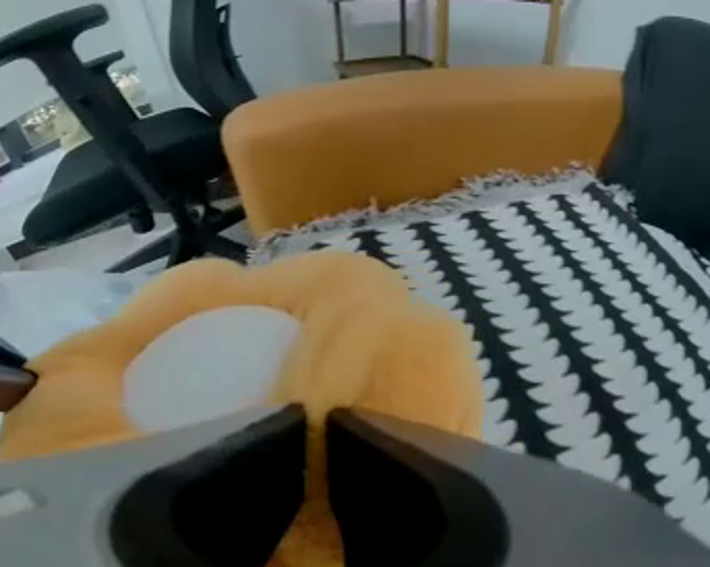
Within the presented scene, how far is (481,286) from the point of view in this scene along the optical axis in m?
0.294

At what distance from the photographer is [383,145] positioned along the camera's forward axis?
1.049ft

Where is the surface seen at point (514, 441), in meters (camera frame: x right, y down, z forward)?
(0.108, 0.107, 0.193)

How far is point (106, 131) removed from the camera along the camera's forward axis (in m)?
0.348

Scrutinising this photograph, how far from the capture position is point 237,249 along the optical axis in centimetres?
77.6

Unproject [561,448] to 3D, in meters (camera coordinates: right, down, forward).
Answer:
(0.141, 0.112, 0.184)

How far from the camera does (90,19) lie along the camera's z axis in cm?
24.6

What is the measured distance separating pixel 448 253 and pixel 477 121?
157 millimetres

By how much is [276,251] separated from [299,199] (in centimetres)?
6.6

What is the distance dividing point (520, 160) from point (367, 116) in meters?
0.214

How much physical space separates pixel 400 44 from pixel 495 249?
3.164 feet

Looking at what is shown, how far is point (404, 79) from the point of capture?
30.2cm

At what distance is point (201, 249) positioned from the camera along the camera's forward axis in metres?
0.801

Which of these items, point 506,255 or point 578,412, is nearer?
point 578,412

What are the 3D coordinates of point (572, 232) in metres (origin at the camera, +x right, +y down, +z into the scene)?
(0.252, -0.054, 0.327)

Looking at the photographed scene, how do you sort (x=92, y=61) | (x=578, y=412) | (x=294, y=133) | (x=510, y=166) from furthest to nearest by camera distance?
(x=92, y=61)
(x=510, y=166)
(x=294, y=133)
(x=578, y=412)

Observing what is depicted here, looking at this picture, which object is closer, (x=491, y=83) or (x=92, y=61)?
(x=491, y=83)

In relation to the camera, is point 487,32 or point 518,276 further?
point 487,32

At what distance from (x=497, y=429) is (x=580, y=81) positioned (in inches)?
17.03

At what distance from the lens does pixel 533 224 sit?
1.111 feet

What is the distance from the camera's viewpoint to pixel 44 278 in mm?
552

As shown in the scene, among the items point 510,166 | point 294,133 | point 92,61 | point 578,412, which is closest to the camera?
point 578,412

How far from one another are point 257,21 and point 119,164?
74.7 cm
